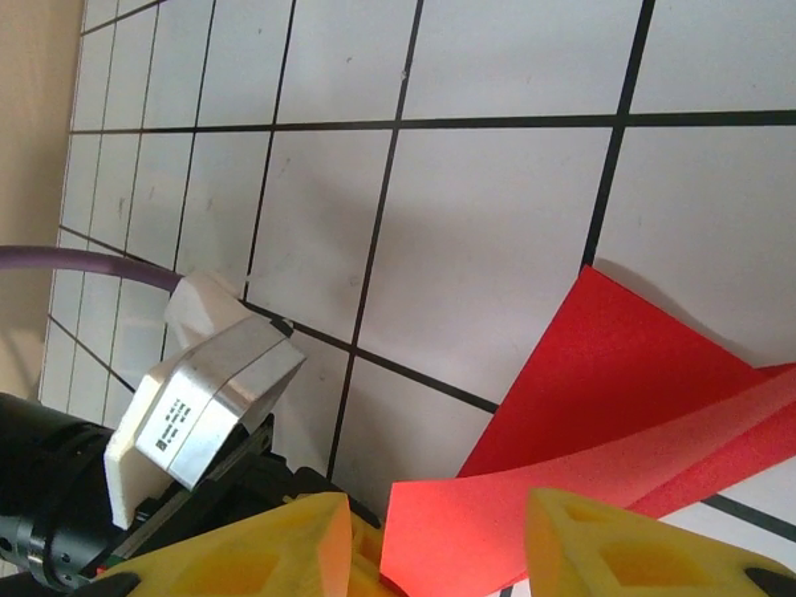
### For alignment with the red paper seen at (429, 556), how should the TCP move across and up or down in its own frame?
left by 0.1cm, down by 7.0cm

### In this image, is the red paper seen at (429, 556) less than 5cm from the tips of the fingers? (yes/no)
no

